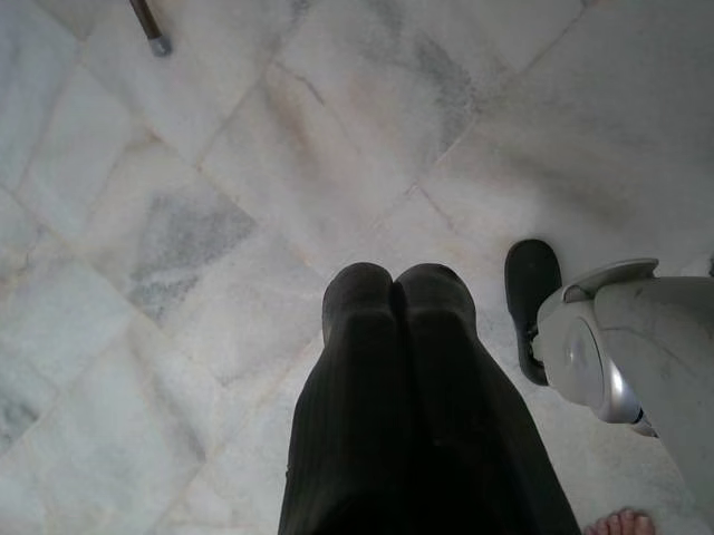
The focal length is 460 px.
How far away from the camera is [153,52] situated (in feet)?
2.218

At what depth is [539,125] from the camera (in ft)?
1.899

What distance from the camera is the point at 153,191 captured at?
701 mm

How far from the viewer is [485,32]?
58.7 cm

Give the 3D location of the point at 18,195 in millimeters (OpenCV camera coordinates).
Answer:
(-578, -120, 761)

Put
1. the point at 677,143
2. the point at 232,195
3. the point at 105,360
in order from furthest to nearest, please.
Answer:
the point at 105,360 > the point at 232,195 > the point at 677,143

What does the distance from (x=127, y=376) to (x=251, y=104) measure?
0.486 m

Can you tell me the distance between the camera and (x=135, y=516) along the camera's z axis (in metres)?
0.779

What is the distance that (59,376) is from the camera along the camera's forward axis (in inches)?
30.92

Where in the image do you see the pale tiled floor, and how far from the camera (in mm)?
(223, 200), 677 mm

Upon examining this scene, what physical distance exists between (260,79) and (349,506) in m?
0.671

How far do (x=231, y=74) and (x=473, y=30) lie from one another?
0.341 meters

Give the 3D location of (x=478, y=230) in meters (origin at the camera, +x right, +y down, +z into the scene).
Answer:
(0.156, -0.049, 0.607)

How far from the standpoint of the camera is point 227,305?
69.6cm

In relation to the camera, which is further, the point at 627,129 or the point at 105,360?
the point at 105,360

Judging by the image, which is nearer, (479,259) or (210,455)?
(479,259)

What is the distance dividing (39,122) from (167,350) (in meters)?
0.427

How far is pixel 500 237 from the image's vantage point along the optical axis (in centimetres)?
60.3
